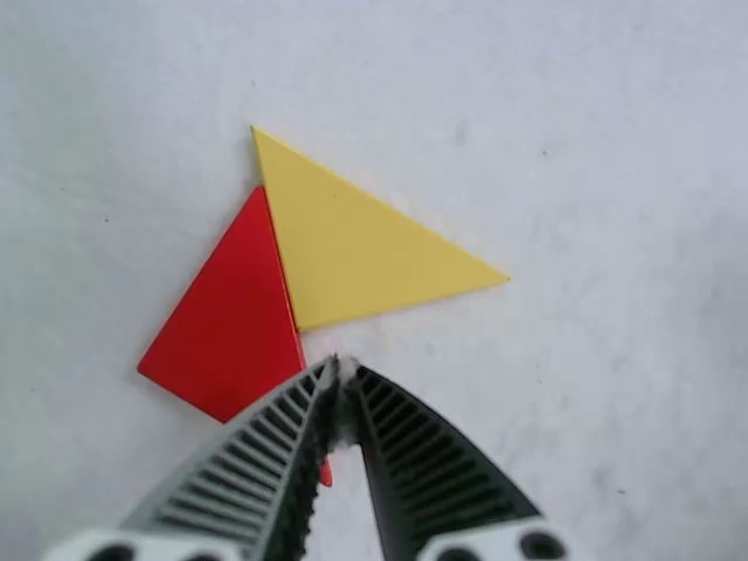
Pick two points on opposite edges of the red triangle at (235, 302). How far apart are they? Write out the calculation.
Actual size ≈ 3.7 cm
Edge pixels: (196, 277), (299, 345)
Apparent size = √((299 − 196)² + (345 − 277)²) = 123 px
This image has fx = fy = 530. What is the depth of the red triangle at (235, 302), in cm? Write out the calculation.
Distance = focal length × actual size / apparent size = 530 × 3.7 / 123 = 15.9 cm
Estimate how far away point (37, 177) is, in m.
0.165
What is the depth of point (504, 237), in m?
0.160
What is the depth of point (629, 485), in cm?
15.8
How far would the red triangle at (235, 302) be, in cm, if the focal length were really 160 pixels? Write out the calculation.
Distance = focal length × actual size / apparent size = 160 × 3.7 / 123 = 4.8 cm
